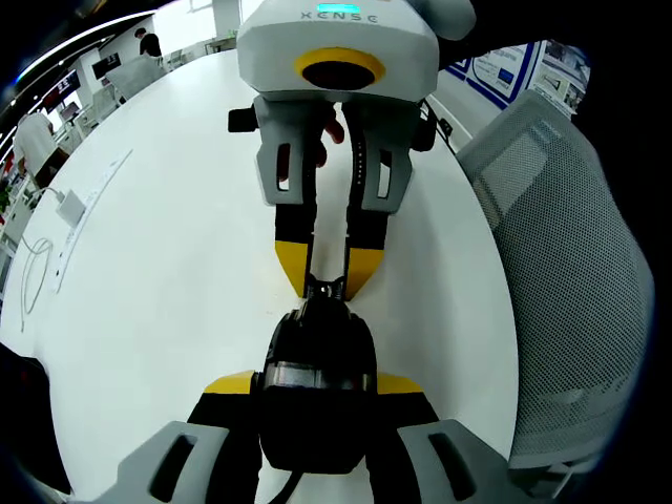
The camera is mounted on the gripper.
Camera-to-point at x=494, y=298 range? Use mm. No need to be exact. approximately 174 mm
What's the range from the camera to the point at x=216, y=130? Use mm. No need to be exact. approximately 274 mm
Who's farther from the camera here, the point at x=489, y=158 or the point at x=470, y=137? the point at x=470, y=137
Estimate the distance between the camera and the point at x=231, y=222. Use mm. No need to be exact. approximately 195 mm
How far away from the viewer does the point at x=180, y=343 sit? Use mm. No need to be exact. approximately 144 mm
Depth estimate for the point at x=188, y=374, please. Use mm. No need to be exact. approximately 135 mm
